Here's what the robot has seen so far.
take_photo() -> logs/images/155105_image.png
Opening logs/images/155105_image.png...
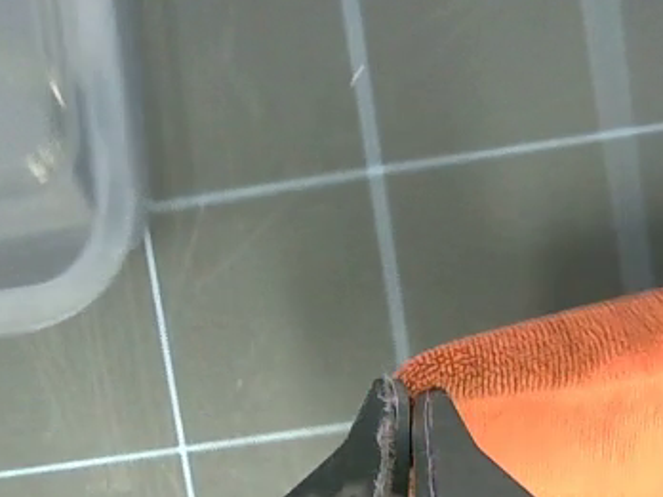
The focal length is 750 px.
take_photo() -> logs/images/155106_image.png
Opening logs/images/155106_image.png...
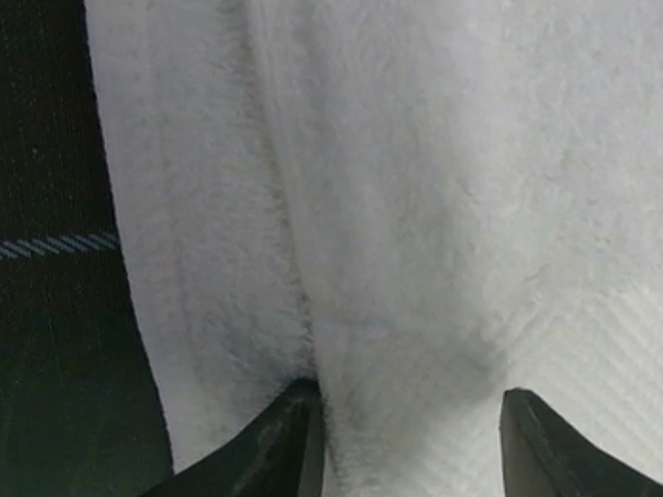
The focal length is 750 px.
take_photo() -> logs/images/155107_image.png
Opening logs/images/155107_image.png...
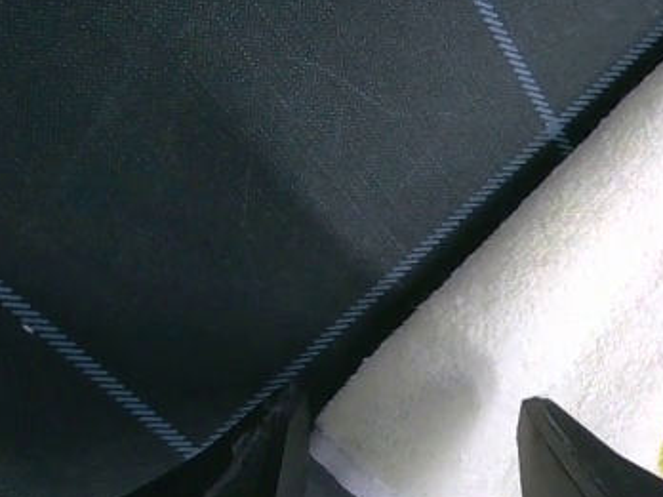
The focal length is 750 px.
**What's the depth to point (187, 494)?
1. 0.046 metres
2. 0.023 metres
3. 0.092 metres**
3.

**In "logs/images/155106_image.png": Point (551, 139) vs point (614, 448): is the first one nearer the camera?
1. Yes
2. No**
1.

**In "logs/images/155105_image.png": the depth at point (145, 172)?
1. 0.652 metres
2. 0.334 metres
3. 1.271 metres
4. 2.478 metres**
2.

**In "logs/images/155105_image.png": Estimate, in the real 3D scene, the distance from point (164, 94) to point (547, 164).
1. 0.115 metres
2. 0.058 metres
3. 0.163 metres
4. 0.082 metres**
3.

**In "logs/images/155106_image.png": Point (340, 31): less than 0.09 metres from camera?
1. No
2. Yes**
1.

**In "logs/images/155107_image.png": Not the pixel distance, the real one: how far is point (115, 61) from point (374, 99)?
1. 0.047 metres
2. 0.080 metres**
1.

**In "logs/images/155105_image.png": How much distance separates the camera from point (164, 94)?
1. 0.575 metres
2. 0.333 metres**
2.

